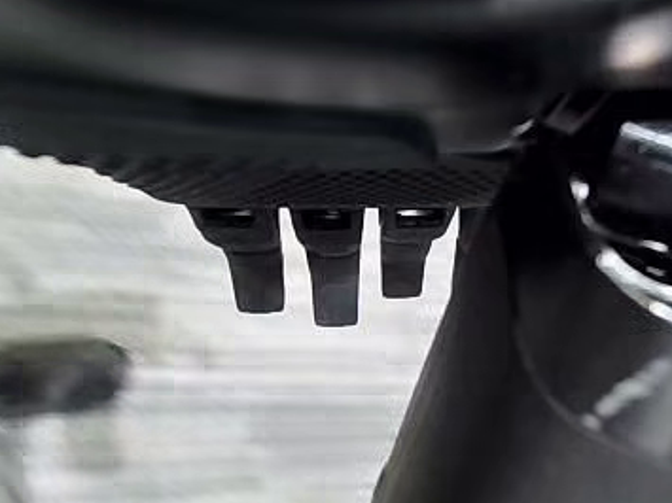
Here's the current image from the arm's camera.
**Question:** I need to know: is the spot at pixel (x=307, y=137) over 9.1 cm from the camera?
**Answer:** no

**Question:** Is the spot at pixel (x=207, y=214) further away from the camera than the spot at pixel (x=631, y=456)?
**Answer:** yes

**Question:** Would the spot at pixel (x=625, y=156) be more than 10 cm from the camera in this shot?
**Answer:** no

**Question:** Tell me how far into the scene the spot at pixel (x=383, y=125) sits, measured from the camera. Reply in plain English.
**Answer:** The spot at pixel (x=383, y=125) sits about 6.3 cm away.

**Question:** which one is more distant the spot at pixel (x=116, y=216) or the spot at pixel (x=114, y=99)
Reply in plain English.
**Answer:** The spot at pixel (x=116, y=216) is the more distant one.

